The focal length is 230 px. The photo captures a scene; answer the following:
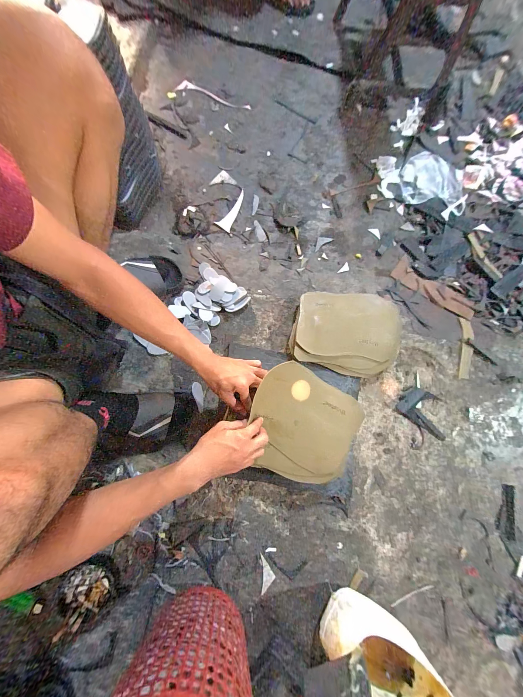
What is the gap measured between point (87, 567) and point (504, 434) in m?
0.997

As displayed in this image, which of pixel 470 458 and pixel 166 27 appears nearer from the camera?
pixel 470 458

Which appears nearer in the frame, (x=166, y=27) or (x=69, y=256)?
(x=69, y=256)

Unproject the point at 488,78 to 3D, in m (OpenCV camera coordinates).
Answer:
(0.851, -1.014, 0.875)

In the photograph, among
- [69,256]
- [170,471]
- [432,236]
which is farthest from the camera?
[432,236]

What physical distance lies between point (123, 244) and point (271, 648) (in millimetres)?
973

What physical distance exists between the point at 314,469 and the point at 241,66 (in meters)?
1.304

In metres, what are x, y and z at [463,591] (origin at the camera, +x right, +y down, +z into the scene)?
(0.452, 0.544, 0.523)

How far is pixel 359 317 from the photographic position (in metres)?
0.597

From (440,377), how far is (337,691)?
63.6 centimetres

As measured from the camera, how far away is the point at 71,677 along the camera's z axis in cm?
42.9

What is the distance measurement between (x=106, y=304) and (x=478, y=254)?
1002mm

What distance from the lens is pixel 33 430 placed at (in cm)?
20.5

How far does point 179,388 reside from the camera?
564mm

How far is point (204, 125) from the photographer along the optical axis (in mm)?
776

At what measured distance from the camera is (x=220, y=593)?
0.471 metres

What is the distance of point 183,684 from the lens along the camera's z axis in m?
0.297

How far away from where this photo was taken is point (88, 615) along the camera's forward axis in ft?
1.465

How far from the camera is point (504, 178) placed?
0.778m

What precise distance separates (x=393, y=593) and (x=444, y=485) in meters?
0.263

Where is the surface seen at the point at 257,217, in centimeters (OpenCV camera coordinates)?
(-1.1, -41.0, 73.4)

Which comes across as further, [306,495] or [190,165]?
[190,165]

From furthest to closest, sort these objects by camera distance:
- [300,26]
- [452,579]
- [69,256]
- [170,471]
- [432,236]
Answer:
[300,26] → [432,236] → [452,579] → [170,471] → [69,256]
